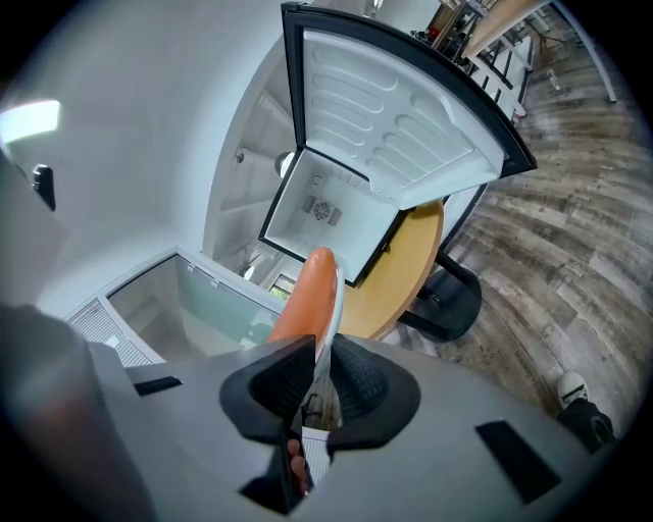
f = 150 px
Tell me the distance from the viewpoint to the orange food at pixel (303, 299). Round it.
12 cm.
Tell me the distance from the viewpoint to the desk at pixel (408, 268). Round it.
41 cm.
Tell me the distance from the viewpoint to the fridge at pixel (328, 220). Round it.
76 cm.
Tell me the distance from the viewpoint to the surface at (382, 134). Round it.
27 cm.
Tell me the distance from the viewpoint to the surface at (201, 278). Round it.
136 cm.
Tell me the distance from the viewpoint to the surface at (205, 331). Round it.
164 cm.
